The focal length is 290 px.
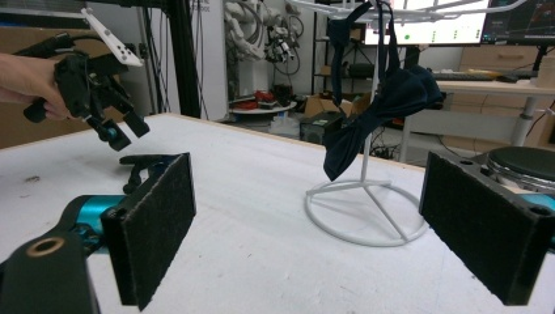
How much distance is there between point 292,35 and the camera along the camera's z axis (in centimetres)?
328.9

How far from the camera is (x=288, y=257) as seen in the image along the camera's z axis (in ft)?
0.84

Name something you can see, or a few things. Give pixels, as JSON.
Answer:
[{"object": "white wire stand", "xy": [365, 216]}]

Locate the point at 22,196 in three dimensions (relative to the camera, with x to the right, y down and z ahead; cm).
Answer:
(-31.8, 5.1, 35.2)

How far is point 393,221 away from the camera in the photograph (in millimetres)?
282

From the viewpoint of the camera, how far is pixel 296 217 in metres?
0.31

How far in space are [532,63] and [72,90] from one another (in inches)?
100.31

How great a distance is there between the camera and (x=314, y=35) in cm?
318.9

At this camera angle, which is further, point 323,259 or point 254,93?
point 254,93

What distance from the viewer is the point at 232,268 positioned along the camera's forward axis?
242 mm

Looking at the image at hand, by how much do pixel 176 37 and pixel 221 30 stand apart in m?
1.23

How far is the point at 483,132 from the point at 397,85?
181.0cm

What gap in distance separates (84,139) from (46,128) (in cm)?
141.1

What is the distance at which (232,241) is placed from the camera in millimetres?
276

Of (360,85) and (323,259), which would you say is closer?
(323,259)

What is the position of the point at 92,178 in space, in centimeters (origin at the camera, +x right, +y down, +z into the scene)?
(-26.3, 3.2, 40.0)

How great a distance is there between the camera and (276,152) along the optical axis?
491 mm

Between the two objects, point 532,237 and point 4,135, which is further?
point 4,135
